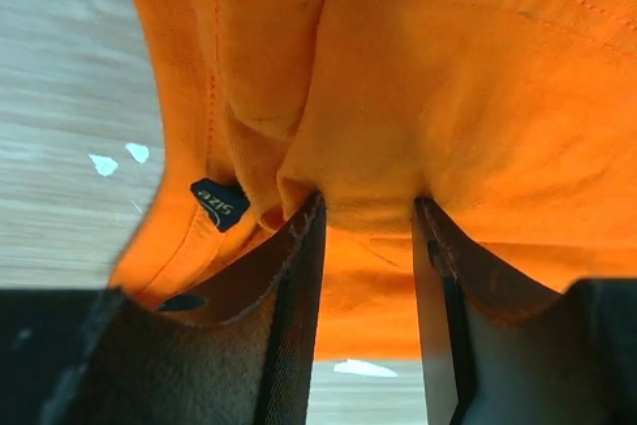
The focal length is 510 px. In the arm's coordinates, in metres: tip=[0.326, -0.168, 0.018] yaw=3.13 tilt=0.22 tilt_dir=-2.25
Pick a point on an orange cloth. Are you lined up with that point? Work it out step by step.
Orange cloth: pixel (525, 65)
Where the gripper would land: (371, 208)
Error right in the image ≈ 0.041 m
Error up in the image ≈ 0.042 m
Image right, in the arm's axes = (cos(yaw), sin(yaw)) = (cos(3.13), sin(3.13)) = (-1.000, 0.012)
Image up, in the arm's axes = (-sin(yaw), cos(yaw)) = (-0.012, -1.000)
Move = error right * image right + error up * image up = 0.041 * (-1.000, 0.012) + 0.042 * (-0.012, -1.000) = (-0.042, -0.042) m
Goal = tip + move = (0.326, -0.168) + (-0.042, -0.042) = (0.284, -0.210) m
Distance to move = sqrt((-0.042)^2 + (-0.042)^2) = 0.059 m
Lined up (within 0.02 m)? 0.059 >= 0.02, so no
